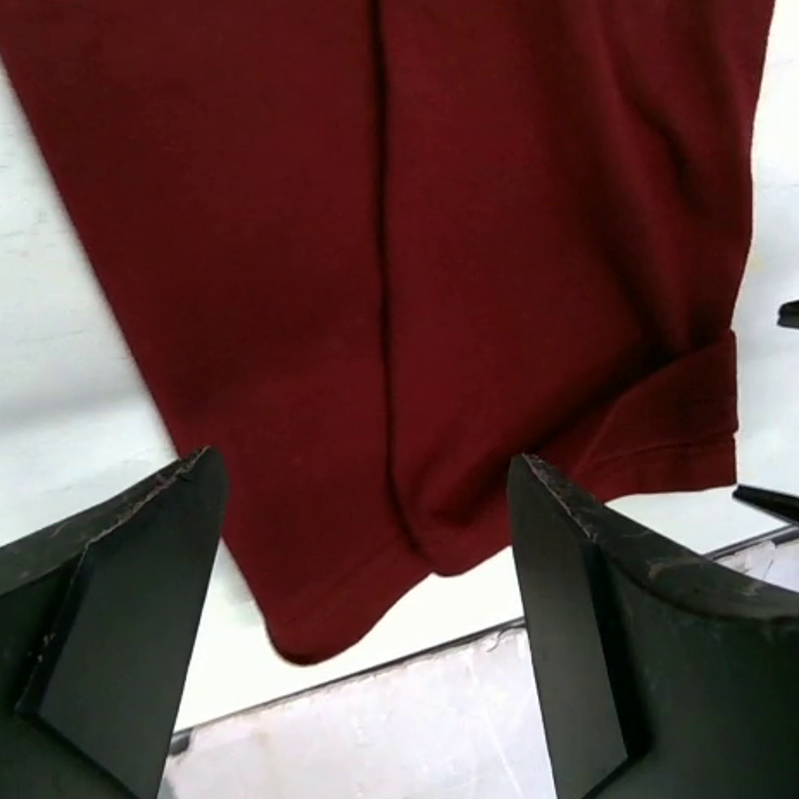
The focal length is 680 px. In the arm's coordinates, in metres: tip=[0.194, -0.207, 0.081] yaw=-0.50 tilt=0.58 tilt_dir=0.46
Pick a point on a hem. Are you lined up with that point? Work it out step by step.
Hem: pixel (680, 468)
Spot straight below the gripper: (299, 370)
Offset right in the image: about 0.134 m
Offset up in the image: about -0.050 m
Image right, in the arm's axes = (cos(yaw), sin(yaw)) = (cos(-0.50), sin(-0.50)) = (0.878, -0.479)
Image up, in the arm's axes = (-sin(yaw), cos(yaw)) = (0.479, 0.878)
Move = offset right * image right + offset up * image up = 0.134 * (0.878, -0.479) + (-0.050) * (0.479, 0.878) = (0.094, -0.108) m
Target = tip + move = (0.194, -0.207) + (0.094, -0.108) = (0.288, -0.315) m
Distance to move = sqrt(0.094^2 + (-0.108)^2) = 0.143 m
Lined up (within 0.02 m)? 0.143 >= 0.02, so no
